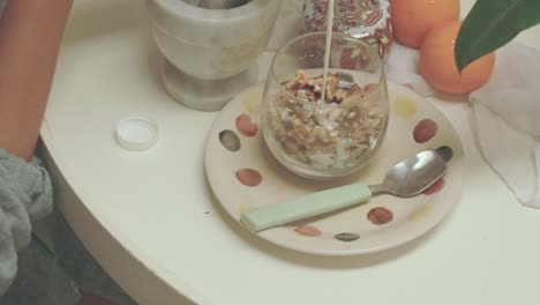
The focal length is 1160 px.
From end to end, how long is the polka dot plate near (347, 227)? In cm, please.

21.9 centimetres

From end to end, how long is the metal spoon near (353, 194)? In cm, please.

17.7 centimetres

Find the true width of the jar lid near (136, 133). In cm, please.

3.7 centimetres

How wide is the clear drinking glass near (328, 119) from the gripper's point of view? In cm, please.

10.7 centimetres

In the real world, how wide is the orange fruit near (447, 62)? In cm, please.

6.6 centimetres

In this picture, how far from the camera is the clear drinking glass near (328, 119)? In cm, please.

96.8 centimetres

